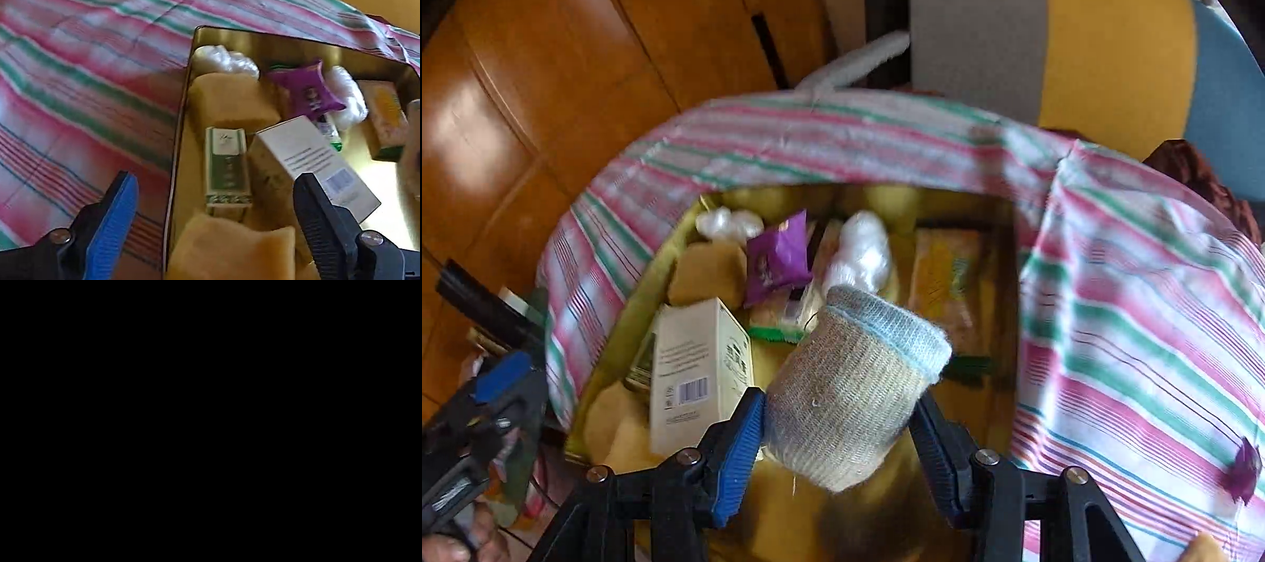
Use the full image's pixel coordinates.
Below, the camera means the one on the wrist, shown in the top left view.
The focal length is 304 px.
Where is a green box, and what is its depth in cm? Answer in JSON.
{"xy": [227, 166], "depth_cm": 21.8}
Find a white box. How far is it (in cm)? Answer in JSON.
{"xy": [320, 166], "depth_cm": 20.2}
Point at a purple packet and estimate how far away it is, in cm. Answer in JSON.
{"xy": [308, 91], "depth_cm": 26.8}
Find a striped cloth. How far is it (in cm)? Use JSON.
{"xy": [44, 57], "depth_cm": 31.3}
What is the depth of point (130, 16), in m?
0.39
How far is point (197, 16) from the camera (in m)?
0.41
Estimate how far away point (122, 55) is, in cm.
33.5
